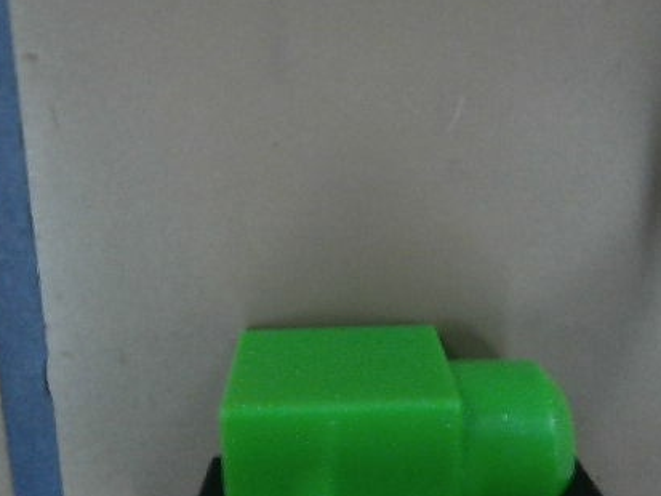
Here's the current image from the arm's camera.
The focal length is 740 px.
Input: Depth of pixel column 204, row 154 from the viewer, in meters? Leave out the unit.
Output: 0.136
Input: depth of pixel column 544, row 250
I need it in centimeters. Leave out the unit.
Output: 14.1
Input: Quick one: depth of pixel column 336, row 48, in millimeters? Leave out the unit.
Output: 130
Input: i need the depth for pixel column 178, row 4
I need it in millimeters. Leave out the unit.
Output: 128
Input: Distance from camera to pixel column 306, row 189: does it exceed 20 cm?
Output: no
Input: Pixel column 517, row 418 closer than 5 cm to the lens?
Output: no
